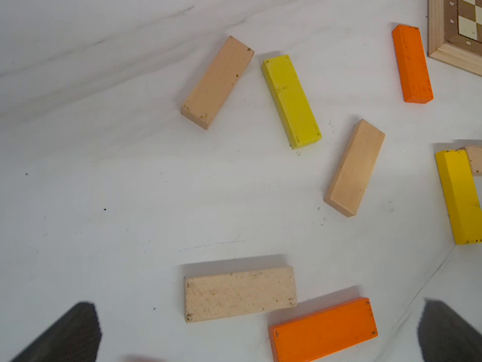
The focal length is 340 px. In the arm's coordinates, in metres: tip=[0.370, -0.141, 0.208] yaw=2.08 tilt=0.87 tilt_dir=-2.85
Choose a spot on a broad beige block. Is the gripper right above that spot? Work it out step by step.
Broad beige block: pixel (230, 294)
Going straight down, the gripper lands at: (202, 291)
Offset right in the picture: about 0.022 m
Offset up in the picture: about -0.002 m
Picture right, in the arm's axes = (cos(yaw), sin(yaw)) = (cos(2.08), sin(2.08)) = (-0.487, 0.873)
Picture up, in the arm's axes = (-sin(yaw), cos(yaw)) = (-0.873, -0.487)
Move = offset right * picture right + offset up * picture up = 0.022 * (-0.487, 0.873) + (-0.002) * (-0.873, -0.487) = (-0.009, 0.020) m
Target = tip + move = (0.370, -0.141) + (-0.009, 0.020) = (0.361, -0.121) m
Distance to move = sqrt((-0.009)^2 + 0.020^2) = 0.022 m
Lined up (within 0.02 m)? 0.022 >= 0.02, so no
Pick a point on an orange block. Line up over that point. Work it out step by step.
Orange block: pixel (331, 330)
Going straight down, the gripper lands at: (202, 291)
Offset right in the picture: about 0.104 m
Offset up in the picture: about -0.028 m
Picture right, in the arm's axes = (cos(yaw), sin(yaw)) = (cos(2.08), sin(2.08)) = (-0.487, 0.873)
Picture up, in the arm's axes = (-sin(yaw), cos(yaw)) = (-0.873, -0.487)
Move = offset right * picture right + offset up * picture up = 0.104 * (-0.487, 0.873) + (-0.028) * (-0.873, -0.487) = (-0.026, 0.104) m
Target = tip + move = (0.370, -0.141) + (-0.026, 0.104) = (0.344, -0.037) m
Distance to move = sqrt((-0.026)^2 + 0.104^2) = 0.107 m
Lined up before the move (within 0.02 m)? 0.107 >= 0.02, so no
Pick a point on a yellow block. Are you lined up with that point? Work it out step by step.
Yellow block: pixel (290, 99)
Going straight down, the gripper lands at: (202, 291)
Offset right in the picture: about 0.075 m
Offset up in the picture: about 0.160 m
Picture right, in the arm's axes = (cos(yaw), sin(yaw)) = (cos(2.08), sin(2.08)) = (-0.487, 0.873)
Picture up, in the arm's axes = (-sin(yaw), cos(yaw)) = (-0.873, -0.487)
Move = offset right * picture right + offset up * picture up = 0.075 * (-0.487, 0.873) + 0.160 * (-0.873, -0.487) = (-0.176, -0.012) m
Target = tip + move = (0.370, -0.141) + (-0.176, -0.012) = (0.194, -0.153) m
Distance to move = sqrt((-0.176)^2 + (-0.012)^2) = 0.176 m
Lined up (within 0.02 m)? 0.176 >= 0.02, so no
